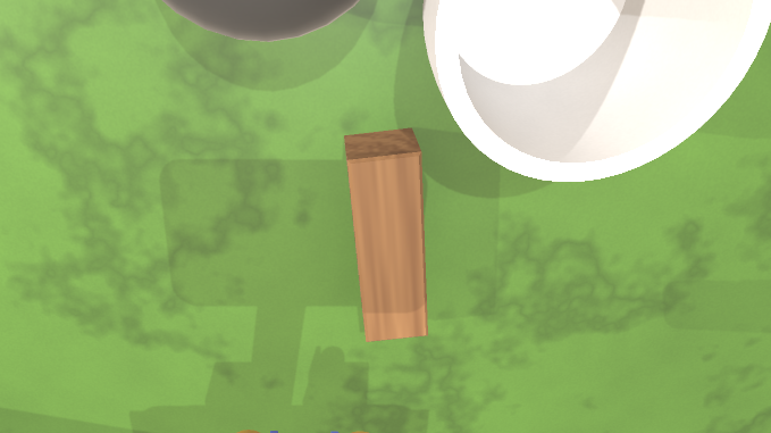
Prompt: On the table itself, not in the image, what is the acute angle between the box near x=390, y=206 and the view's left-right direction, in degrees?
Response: 86°.

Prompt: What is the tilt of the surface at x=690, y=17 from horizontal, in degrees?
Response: 85°.

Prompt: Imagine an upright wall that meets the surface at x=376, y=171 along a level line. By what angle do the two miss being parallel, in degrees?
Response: 90°.

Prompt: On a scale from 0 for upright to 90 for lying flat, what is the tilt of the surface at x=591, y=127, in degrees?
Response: 4°.

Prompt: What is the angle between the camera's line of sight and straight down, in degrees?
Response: 28°.

